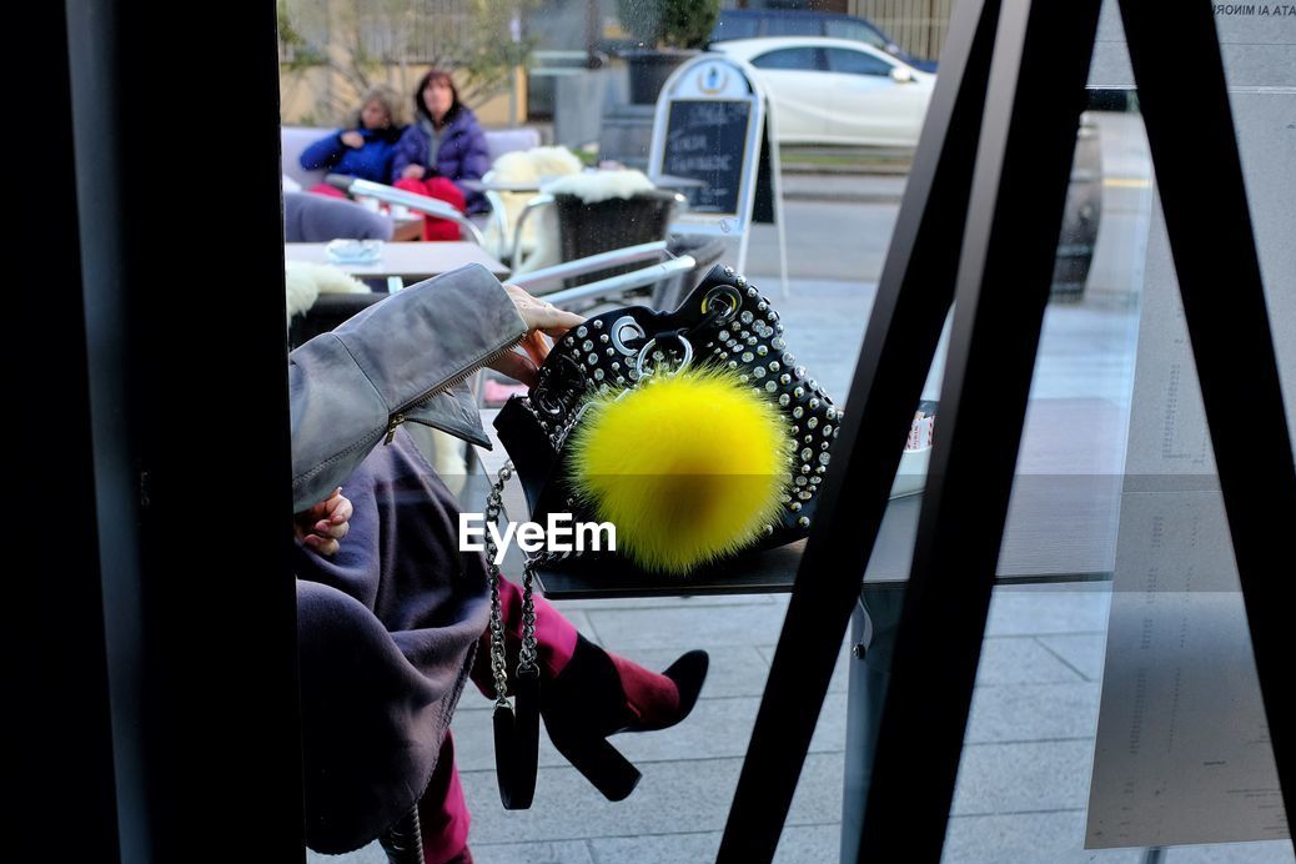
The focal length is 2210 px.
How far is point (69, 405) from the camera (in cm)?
138.5
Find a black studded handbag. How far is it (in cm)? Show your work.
Position in the image: (549, 482)
Edge pixels: (501, 798), (746, 280)
Span in pixels = √((746 - 501)² + (798 - 280)²) = 573 px
Real span ≈ 44.5 cm
Distance = focal length · real span / span in pixels = 2210 · 44.5 / 573 = 171.6 cm
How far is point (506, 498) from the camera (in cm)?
174.1
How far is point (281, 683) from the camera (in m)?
1.531
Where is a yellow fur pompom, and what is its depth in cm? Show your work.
Position in the image: (682, 467)
Edge pixels: (571, 471), (787, 462)
Span in pixels = √((787 - 571)² + (471 - 462)²) = 216 px
Real span ≈ 16.5 cm
Distance = focal length · real span / span in pixels = 2210 · 16.5 / 216 = 168.8 cm
